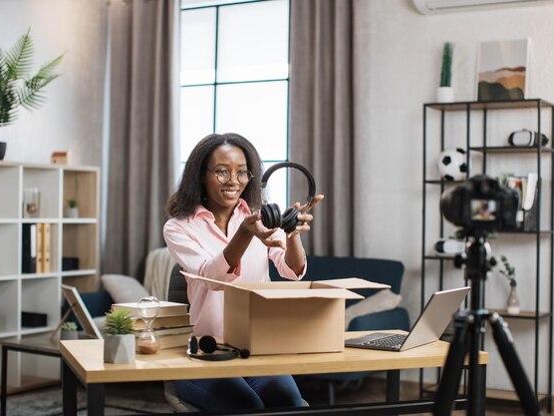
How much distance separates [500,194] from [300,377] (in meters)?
3.28

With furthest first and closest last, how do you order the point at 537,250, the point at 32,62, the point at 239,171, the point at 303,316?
the point at 32,62, the point at 537,250, the point at 239,171, the point at 303,316

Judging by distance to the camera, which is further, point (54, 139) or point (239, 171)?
point (54, 139)

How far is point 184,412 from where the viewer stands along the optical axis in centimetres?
224

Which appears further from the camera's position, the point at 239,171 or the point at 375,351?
the point at 239,171

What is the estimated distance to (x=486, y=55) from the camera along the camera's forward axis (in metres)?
4.77

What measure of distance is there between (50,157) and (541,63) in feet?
10.3

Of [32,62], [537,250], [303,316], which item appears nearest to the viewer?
[303,316]

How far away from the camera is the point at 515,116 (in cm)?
473

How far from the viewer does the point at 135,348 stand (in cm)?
208

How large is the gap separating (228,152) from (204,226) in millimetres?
252

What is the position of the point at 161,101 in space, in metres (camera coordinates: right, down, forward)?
(-0.78, -0.72, 5.69)

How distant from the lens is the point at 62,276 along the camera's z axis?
5.35 meters

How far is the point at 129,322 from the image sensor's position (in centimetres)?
207

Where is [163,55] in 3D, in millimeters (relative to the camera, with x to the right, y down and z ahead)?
(-769, -1036, 5696)

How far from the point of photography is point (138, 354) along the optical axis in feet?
7.02

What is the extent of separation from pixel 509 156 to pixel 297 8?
162 centimetres

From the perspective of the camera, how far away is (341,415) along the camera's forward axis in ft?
7.31

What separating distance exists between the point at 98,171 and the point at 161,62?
87 centimetres

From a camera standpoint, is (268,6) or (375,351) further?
(268,6)

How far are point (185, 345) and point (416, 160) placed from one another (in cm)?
301

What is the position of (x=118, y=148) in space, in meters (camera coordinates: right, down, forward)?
(-1.11, -0.42, 5.85)

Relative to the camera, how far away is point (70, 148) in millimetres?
5706
